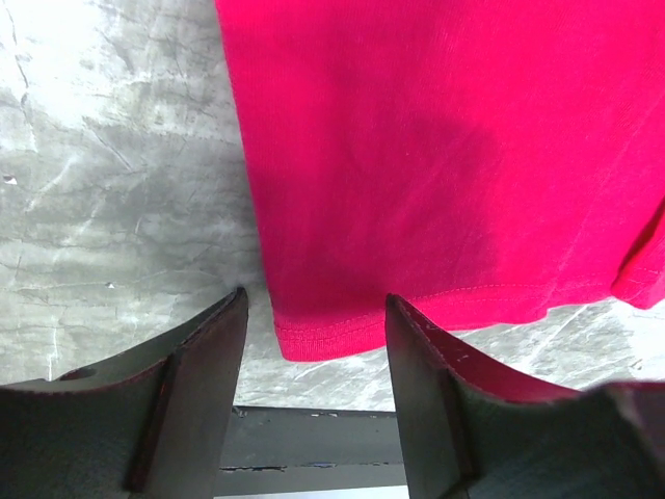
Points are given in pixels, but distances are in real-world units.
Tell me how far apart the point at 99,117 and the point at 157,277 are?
2.24 inches

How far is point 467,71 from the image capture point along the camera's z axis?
0.098 m

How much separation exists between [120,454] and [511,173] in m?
0.121

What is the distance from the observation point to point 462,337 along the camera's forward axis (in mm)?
195

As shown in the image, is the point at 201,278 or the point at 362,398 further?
the point at 362,398

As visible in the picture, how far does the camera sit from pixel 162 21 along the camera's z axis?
0.085m

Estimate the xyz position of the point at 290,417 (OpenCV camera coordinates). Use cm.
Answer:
(-2.2, 9.2, 22.5)

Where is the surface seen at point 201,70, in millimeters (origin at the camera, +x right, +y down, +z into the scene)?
(-30, -42, 93)

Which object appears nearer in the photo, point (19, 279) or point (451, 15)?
point (451, 15)

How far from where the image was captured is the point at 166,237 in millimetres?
125

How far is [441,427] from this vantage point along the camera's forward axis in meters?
0.073

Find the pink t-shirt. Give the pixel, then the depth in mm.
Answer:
[416,156], 115 mm

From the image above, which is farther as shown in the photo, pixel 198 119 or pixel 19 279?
pixel 19 279

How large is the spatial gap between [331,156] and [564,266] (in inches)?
4.32

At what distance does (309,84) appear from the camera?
0.315ft

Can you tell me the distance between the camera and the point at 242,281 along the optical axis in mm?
145

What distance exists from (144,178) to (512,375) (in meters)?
0.101

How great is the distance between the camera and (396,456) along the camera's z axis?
0.944 ft
